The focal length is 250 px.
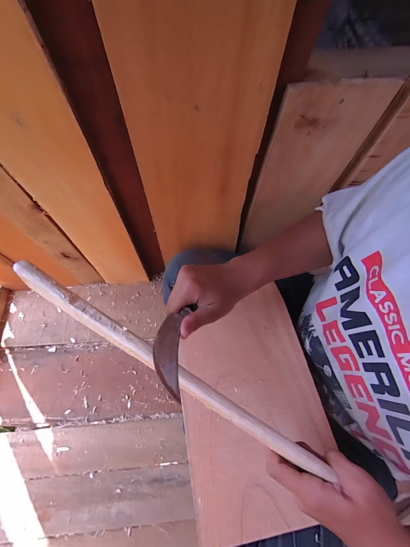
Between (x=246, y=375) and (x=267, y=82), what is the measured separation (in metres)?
0.384

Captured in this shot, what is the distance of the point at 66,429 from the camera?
55.0cm

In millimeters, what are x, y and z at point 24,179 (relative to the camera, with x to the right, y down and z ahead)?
(-252, -131, 339)

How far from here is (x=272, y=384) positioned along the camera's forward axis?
38.4 cm

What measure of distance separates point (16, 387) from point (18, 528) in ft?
0.861

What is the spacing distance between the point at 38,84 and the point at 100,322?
0.774 feet

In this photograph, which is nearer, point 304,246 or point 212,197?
point 304,246

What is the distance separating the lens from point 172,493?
0.514m

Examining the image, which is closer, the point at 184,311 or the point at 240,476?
the point at 184,311

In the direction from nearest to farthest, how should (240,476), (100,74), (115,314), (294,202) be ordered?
(100,74), (240,476), (294,202), (115,314)

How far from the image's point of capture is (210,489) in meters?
0.328

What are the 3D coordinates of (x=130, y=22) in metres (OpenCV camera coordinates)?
(-0.065, -0.217, 0.209)

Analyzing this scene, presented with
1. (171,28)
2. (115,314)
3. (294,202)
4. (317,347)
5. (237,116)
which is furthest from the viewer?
(115,314)

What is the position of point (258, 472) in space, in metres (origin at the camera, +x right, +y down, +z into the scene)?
(0.071, 0.269, 0.336)

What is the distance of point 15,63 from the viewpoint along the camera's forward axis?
21.8 centimetres

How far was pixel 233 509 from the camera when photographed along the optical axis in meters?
0.319

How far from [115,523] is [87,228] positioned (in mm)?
577

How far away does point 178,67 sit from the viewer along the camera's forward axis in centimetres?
24.2

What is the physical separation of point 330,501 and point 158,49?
46.2cm

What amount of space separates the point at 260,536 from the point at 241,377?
18.0cm

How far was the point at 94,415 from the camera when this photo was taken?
565 mm

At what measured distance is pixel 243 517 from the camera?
31.6cm

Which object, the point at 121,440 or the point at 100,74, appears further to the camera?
the point at 121,440
